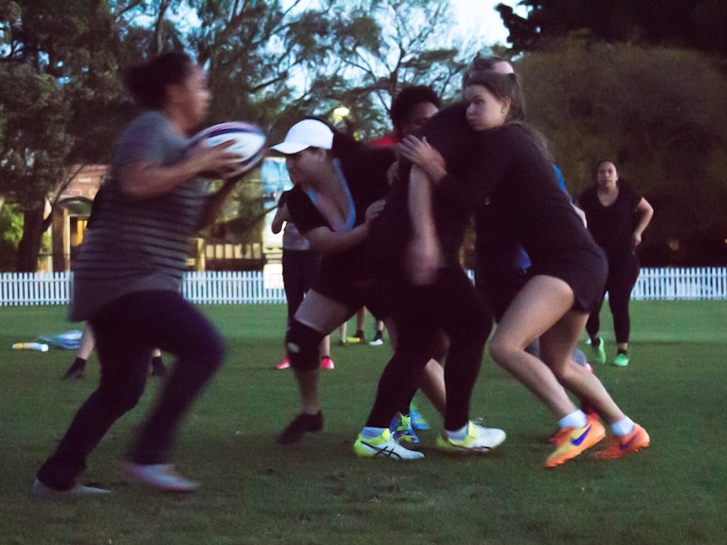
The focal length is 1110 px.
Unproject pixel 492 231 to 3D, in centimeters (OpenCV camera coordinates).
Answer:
(60, -19, 520)

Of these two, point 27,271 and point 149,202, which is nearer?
point 149,202

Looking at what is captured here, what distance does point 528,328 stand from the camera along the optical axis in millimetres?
4801

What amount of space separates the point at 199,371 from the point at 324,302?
155 centimetres

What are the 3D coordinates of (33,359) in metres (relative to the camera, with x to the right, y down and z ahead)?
(-3.43, 0.91, 11.63)

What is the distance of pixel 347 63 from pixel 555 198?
34088mm

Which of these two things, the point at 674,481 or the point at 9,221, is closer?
the point at 674,481

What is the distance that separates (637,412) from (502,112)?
8.91ft

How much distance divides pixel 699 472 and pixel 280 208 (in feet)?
17.6

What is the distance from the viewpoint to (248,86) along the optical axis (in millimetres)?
36639

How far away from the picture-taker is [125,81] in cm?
439

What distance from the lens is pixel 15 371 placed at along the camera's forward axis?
10335mm

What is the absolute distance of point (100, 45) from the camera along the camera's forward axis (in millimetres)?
33029

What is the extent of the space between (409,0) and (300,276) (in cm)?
3135

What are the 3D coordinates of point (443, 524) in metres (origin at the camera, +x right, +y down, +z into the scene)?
(0.27, 0.87, 3.83)

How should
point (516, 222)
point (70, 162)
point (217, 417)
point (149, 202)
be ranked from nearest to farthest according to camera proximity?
point (149, 202) → point (516, 222) → point (217, 417) → point (70, 162)

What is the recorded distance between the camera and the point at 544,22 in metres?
42.3

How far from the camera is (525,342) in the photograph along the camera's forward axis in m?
4.84

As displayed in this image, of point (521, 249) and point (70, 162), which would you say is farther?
point (70, 162)

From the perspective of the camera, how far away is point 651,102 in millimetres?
34805

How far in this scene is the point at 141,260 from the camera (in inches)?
162

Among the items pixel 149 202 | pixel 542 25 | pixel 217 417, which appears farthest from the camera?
pixel 542 25

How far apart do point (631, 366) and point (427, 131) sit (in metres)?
5.93
